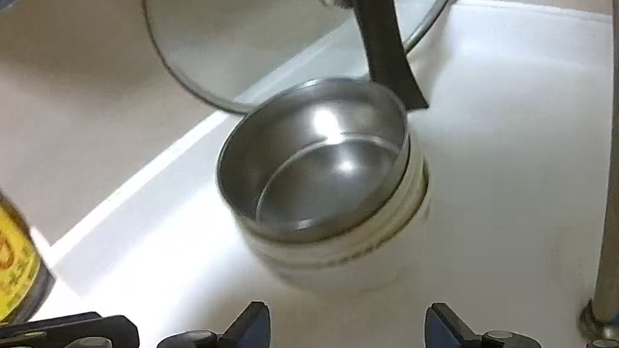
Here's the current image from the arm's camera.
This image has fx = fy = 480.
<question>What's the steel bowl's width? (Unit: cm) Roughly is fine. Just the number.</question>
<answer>11</answer>
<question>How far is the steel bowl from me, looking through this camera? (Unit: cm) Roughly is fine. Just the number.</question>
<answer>31</answer>
